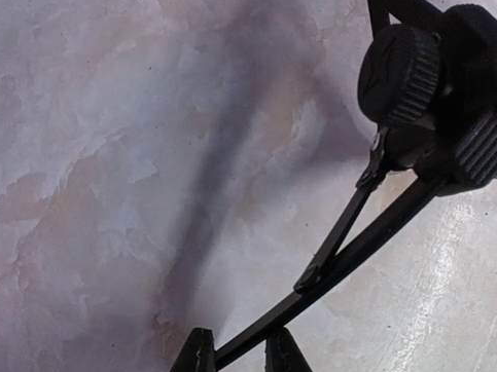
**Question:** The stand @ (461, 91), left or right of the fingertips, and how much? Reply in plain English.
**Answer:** From here, 42 mm to the right.

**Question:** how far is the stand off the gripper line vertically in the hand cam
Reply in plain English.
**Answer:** Estimate: 73 mm up.

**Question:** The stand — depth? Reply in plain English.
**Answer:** It's about 59 mm away.

